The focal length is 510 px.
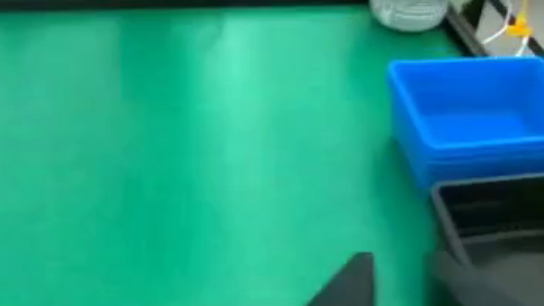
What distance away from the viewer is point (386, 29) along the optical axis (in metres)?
0.614

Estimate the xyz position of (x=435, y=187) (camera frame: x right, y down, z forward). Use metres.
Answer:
(0.109, 0.023, 0.329)

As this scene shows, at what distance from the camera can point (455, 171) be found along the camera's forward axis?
1.218 feet

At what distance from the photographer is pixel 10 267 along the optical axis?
366mm

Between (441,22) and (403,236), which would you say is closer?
(403,236)

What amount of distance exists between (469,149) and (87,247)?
0.281 meters

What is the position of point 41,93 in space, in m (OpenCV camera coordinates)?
(-0.210, -0.054, 0.511)

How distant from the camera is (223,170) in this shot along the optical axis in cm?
43.5

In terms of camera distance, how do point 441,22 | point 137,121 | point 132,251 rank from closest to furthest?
point 132,251
point 137,121
point 441,22

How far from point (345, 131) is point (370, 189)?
0.076 m

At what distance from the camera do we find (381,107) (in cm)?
49.9

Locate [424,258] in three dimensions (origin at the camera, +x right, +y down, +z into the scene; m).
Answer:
(0.114, 0.079, 0.367)

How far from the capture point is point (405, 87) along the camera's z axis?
43.8cm

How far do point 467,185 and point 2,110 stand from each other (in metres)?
0.405

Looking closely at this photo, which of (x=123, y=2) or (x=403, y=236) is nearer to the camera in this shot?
(x=403, y=236)

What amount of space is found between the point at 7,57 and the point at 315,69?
1.006 feet

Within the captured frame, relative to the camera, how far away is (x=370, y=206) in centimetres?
40.4

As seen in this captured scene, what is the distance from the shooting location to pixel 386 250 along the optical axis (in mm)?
372

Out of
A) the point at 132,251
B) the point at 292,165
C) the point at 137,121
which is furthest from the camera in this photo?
the point at 137,121

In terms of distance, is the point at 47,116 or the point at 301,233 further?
the point at 47,116

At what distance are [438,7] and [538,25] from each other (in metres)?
2.064

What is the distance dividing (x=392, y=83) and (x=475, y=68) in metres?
0.085

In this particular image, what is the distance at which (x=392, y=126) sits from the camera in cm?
45.8
